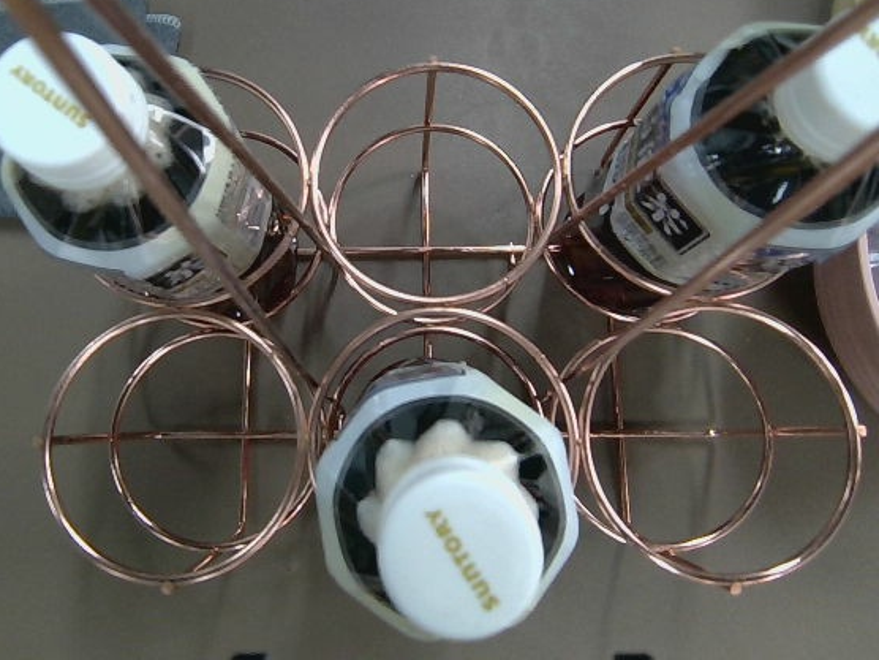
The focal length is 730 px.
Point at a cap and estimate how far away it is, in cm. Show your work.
Position in the image: (459, 540)
Opposite edges: (378, 548), (543, 548)
Size in the image = 543 − 378 = 165 px
Actual size ≈ 3.1 cm
Distance = focal length × actual size ÷ size in the image = 730 × 3.1 ÷ 165 = 13.7 cm
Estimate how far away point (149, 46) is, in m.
0.103
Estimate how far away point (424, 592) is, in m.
0.132
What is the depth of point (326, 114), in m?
0.379
